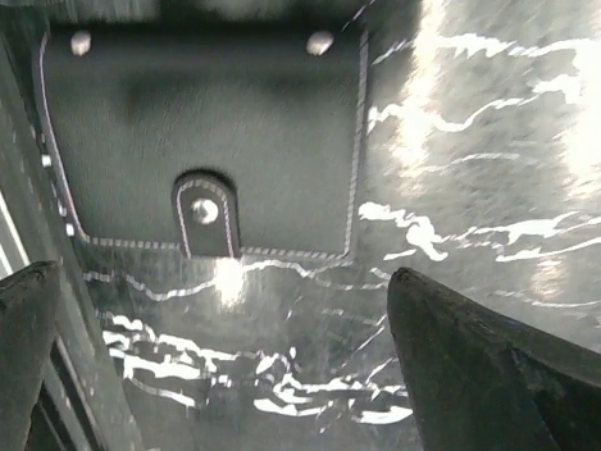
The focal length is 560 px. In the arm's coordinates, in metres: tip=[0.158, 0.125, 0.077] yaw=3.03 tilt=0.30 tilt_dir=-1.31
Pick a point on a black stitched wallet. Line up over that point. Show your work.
Black stitched wallet: at (204, 121)
Spot straight below the gripper: (243, 161)
Gap right in the image ≈ -0.015 m
Gap up in the image ≈ 0.015 m
Image right, in the arm's axes = (cos(yaw), sin(yaw)) = (cos(3.03), sin(3.03)) = (-0.994, 0.111)
Image up, in the arm's axes = (-sin(yaw), cos(yaw)) = (-0.111, -0.994)
Move = gap right · image right + gap up · image up = -0.015 · (-0.994, 0.111) + 0.015 · (-0.111, -0.994) = (0.013, -0.017) m
Target = tip + move = (0.158, 0.125) + (0.013, -0.017) = (0.171, 0.108) m
Length of the move = √(0.013² + (-0.017)²) = 0.021 m
Already lined up (within 0.02 m)? 0.021 ≥ 0.02, so no
